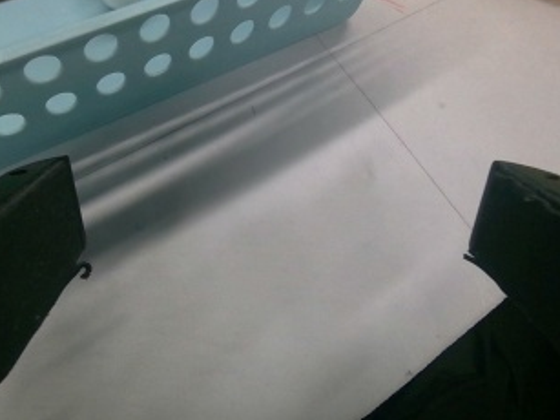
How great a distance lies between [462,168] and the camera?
0.15 m

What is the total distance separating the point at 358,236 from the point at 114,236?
80 mm

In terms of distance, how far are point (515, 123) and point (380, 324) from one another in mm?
103

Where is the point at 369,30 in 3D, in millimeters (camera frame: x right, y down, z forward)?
(37, -75, 169)

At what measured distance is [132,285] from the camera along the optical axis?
0.382 feet

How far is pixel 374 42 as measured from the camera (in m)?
0.17

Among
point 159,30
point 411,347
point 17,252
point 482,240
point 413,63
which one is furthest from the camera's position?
point 413,63

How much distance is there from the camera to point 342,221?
13.7 centimetres

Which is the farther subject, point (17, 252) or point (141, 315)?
point (141, 315)

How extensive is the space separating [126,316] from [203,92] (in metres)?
0.08

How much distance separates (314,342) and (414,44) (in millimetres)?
129

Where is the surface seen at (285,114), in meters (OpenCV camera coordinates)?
(0.002, -0.035, 0.147)

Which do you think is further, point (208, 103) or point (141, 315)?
point (208, 103)

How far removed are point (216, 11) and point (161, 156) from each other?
49mm

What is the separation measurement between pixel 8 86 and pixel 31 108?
0.039ft

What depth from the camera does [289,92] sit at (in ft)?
0.49

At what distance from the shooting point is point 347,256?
134mm

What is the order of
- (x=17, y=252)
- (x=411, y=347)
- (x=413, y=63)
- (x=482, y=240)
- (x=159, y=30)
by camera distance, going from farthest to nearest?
1. (x=413, y=63)
2. (x=411, y=347)
3. (x=159, y=30)
4. (x=482, y=240)
5. (x=17, y=252)

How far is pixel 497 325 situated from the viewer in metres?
0.13

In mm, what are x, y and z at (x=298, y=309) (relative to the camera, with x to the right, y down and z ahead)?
(5, 31, 125)

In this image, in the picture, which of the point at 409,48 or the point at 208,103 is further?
the point at 409,48

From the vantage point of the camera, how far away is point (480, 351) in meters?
0.13

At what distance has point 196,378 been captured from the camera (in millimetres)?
112
